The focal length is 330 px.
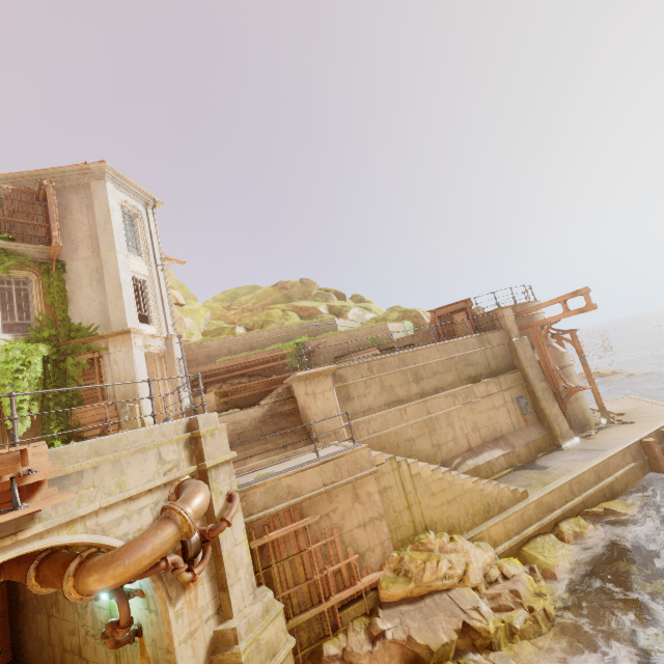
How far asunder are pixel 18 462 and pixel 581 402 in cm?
2100

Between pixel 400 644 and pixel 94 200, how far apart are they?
2049 cm

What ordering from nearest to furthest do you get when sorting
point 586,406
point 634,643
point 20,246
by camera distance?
point 634,643, point 20,246, point 586,406

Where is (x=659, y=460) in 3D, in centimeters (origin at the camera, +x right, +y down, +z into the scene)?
(1308, 512, 1327)

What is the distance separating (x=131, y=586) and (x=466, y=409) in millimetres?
12673

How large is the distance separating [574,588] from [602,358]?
7623 cm

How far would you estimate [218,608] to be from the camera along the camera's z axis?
21.4 feet

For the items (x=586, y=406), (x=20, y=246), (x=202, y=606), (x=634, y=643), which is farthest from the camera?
(x=586, y=406)

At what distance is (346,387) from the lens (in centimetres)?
1277

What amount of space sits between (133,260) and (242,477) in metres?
13.3

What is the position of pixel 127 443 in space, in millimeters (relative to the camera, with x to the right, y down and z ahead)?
(-3800, 2068, 6156)

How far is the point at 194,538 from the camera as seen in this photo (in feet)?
20.3

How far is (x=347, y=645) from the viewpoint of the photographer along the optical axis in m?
7.49

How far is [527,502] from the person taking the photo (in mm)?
10844

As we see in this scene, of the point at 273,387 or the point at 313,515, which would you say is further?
the point at 273,387

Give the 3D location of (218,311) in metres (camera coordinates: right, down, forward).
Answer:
(-11.27, -2.01, 32.94)

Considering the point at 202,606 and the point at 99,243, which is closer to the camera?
the point at 202,606

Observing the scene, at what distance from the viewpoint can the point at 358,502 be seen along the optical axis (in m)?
8.91

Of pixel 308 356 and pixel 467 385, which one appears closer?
pixel 467 385

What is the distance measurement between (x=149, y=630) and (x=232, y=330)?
20.2 meters

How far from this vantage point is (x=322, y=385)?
11742 millimetres

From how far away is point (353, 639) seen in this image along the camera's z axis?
7.57 metres

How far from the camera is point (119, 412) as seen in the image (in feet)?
45.7
